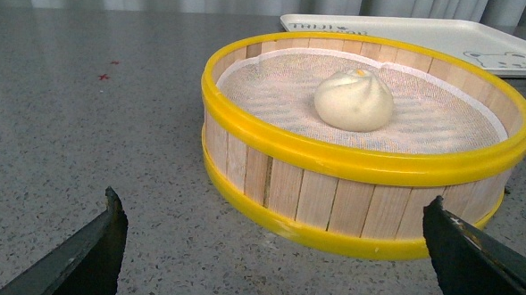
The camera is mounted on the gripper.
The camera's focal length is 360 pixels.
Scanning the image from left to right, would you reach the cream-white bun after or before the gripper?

after

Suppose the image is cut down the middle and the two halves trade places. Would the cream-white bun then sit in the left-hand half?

yes

